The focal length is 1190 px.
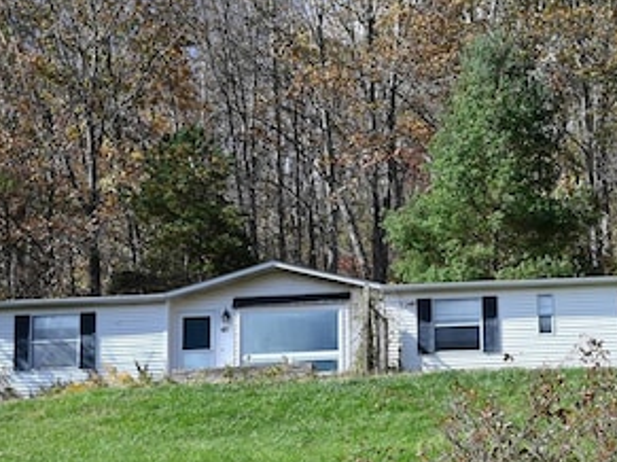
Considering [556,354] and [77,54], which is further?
[77,54]

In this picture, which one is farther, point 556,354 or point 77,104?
point 77,104

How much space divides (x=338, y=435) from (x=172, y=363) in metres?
8.34

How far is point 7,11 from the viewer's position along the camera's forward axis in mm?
3188

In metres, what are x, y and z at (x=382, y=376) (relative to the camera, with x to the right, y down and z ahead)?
(1.40, 2.74, 22.43)

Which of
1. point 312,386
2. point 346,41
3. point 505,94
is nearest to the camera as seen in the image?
point 312,386

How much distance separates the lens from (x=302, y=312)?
24.8 metres

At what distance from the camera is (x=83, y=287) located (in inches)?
1336

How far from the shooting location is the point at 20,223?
30881 millimetres

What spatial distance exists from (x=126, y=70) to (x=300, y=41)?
4.63m

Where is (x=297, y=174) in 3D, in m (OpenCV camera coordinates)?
(-0.30, -1.67, 35.72)

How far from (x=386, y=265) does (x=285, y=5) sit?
7.80 m

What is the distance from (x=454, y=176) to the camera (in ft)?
89.7

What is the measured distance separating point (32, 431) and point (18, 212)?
40.6 ft

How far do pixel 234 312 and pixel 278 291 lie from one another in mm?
1029

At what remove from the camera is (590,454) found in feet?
27.0

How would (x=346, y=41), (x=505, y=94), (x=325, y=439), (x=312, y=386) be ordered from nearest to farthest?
(x=325, y=439) < (x=312, y=386) < (x=505, y=94) < (x=346, y=41)

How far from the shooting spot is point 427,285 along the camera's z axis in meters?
24.0

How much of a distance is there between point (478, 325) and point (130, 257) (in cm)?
1276

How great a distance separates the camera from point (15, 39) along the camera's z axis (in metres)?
3.35

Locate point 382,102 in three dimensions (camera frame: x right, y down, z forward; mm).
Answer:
(1989, -3423, 31837)

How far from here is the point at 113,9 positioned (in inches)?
1204

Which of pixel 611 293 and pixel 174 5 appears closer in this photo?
pixel 611 293
